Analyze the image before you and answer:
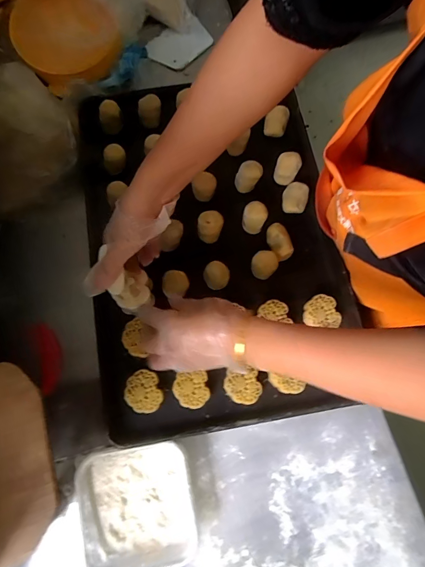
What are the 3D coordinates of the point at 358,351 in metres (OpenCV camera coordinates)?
(0.148, 0.067, 0.363)

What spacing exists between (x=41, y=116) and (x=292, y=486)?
753 mm

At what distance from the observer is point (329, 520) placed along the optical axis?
56.0cm

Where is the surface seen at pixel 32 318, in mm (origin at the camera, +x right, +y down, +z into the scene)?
(-302, 57, 598)

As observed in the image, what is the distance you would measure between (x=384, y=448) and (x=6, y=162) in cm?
78.5

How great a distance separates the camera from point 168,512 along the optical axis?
1.731 ft

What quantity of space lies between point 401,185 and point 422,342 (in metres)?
0.163

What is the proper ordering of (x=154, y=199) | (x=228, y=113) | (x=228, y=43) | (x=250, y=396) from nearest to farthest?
1. (x=228, y=43)
2. (x=228, y=113)
3. (x=154, y=199)
4. (x=250, y=396)

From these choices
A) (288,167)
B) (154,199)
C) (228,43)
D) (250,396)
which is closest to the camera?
(228,43)

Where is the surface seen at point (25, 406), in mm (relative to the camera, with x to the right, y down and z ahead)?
(-150, 98, 290)

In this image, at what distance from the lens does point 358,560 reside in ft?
1.796

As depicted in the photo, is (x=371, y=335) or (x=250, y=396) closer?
(x=371, y=335)

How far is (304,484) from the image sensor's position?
1.878 feet

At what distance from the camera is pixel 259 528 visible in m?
0.561

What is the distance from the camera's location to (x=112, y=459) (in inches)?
21.26

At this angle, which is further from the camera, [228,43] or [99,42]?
[99,42]

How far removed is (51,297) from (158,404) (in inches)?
10.69

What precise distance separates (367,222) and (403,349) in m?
0.143

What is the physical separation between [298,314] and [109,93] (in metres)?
0.536

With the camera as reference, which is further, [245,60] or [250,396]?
[250,396]

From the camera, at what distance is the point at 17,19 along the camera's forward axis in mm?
617

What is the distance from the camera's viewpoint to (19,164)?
59.7cm

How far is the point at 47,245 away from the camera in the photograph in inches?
25.45
